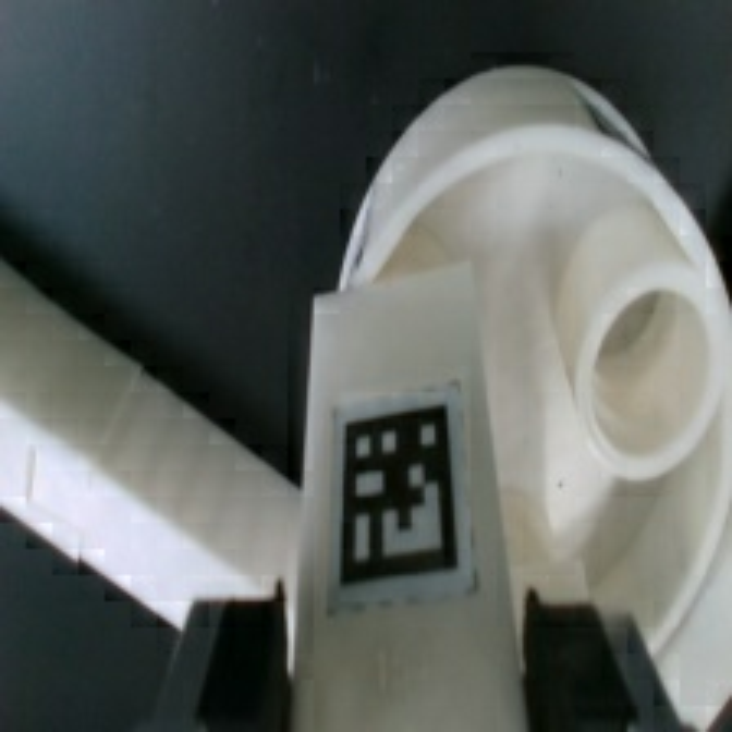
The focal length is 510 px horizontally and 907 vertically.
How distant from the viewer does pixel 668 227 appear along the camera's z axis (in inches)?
4.48

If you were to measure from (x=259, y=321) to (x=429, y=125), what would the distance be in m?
0.064

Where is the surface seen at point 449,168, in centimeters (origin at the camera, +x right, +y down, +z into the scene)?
(1.7, -2.3, 11.0)

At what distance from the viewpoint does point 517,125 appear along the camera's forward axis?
0.109 meters

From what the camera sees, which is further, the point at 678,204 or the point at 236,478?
the point at 236,478

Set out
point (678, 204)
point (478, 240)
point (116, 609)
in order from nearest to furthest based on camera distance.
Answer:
point (678, 204), point (478, 240), point (116, 609)

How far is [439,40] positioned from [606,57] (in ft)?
0.138

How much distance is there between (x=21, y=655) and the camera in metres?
0.210

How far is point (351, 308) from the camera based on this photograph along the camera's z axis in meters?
0.094

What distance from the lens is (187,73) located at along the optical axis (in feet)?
0.464

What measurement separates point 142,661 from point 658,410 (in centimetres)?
18.9

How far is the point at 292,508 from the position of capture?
0.559 feet

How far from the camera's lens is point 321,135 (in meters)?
0.143

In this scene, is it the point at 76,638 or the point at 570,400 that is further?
the point at 76,638

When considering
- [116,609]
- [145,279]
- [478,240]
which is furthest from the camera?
[116,609]

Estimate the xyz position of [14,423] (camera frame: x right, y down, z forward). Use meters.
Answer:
(-0.096, 0.010, 0.139)

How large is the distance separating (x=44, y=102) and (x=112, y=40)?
0.081 ft

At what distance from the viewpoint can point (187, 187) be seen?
150mm

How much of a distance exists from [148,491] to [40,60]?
0.074 m

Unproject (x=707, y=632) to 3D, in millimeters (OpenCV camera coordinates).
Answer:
(91, 41, 140)

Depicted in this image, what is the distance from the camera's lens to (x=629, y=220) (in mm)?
123

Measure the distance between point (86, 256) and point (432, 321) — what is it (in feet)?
0.399

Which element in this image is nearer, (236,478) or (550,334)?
(550,334)
